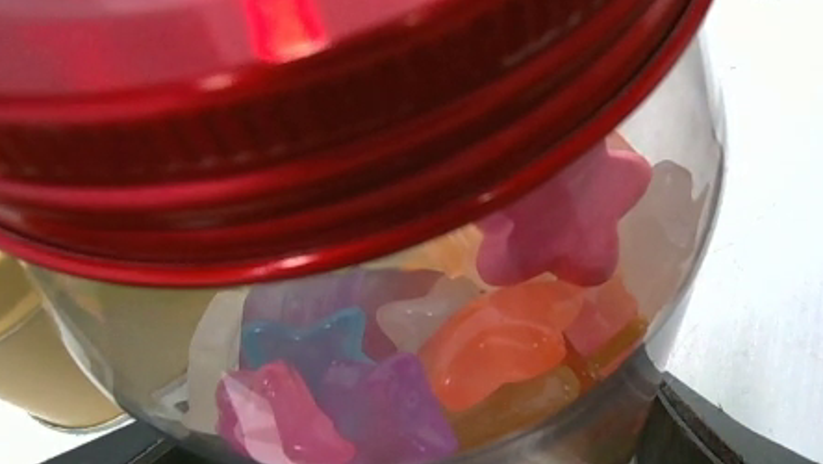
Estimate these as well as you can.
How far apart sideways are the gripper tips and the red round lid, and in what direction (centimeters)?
1.1 cm left.
